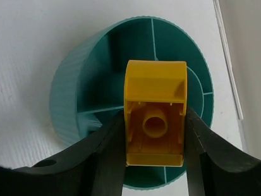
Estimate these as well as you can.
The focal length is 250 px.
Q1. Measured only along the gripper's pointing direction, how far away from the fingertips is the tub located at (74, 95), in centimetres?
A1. ~2.2 centimetres

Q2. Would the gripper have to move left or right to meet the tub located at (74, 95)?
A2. Left

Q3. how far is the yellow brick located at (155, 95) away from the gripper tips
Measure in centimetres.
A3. ~2.5 centimetres

